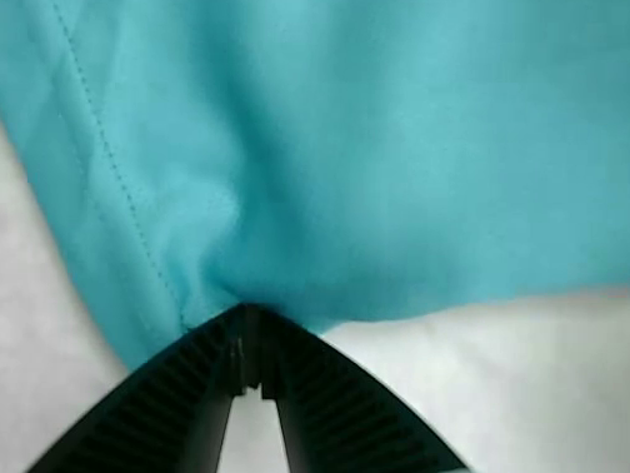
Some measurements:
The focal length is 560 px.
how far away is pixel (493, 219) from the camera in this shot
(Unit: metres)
0.117 metres
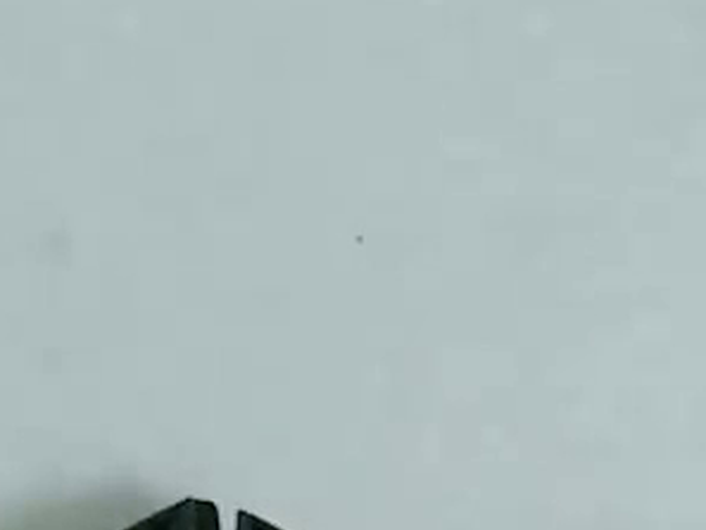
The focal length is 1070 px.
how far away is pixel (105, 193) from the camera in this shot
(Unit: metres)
0.129 metres
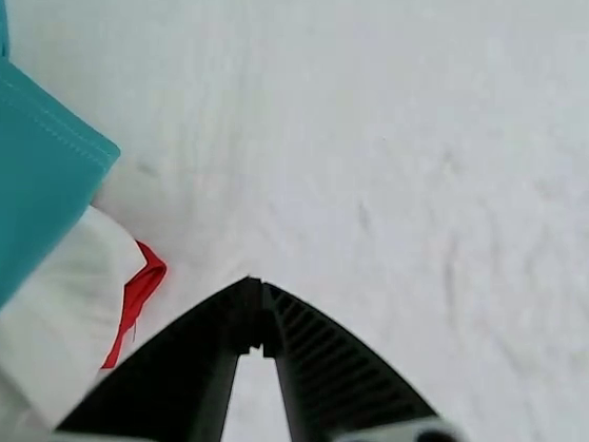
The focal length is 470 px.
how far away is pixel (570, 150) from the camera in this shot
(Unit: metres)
0.203 metres
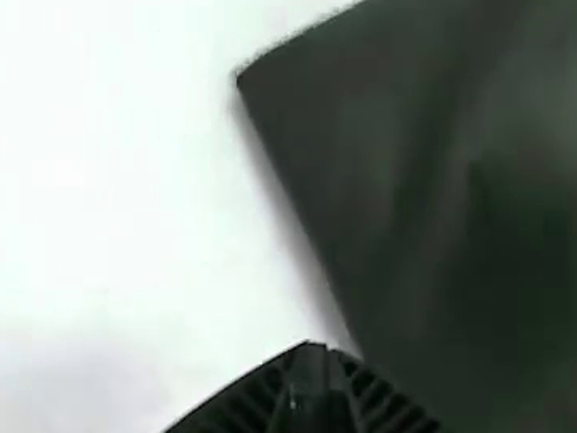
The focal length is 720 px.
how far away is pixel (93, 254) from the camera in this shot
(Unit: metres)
0.232 metres
